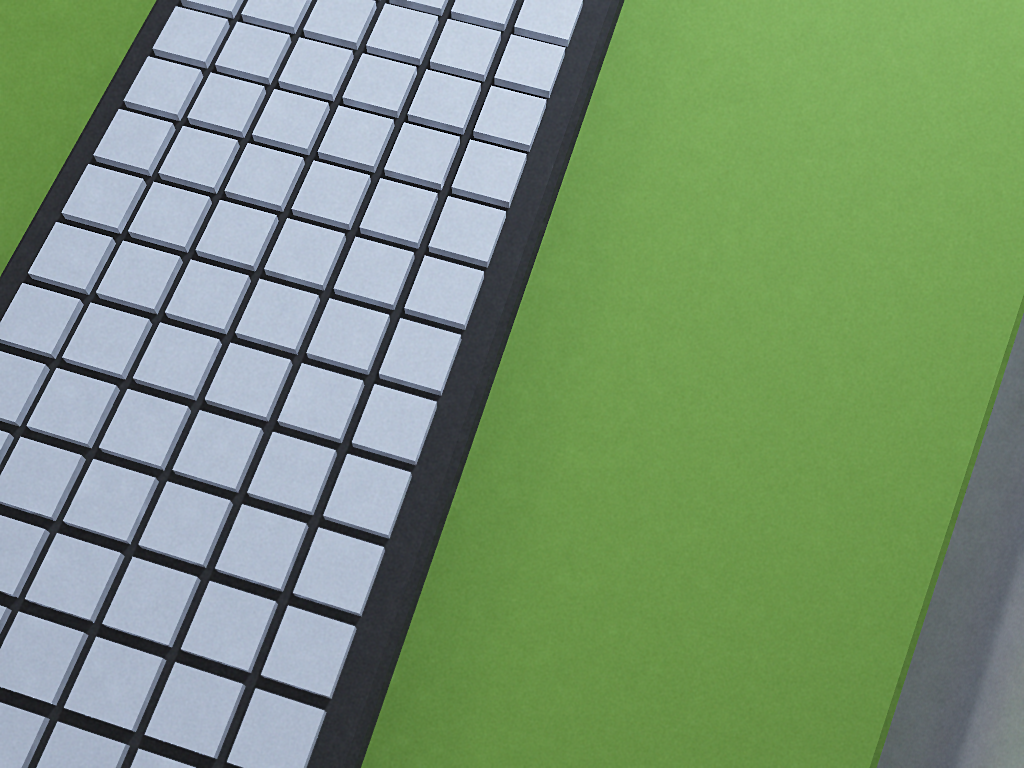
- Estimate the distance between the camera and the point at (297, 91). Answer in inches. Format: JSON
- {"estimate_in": 12.3}
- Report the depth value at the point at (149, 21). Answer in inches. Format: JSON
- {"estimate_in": 12.7}
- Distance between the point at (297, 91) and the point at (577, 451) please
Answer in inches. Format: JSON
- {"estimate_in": 5.1}
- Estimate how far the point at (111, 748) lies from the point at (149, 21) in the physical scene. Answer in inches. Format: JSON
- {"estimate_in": 7.9}
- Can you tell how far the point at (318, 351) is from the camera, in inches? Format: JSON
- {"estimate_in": 10.9}
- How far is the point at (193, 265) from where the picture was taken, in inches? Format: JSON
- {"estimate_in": 11.3}
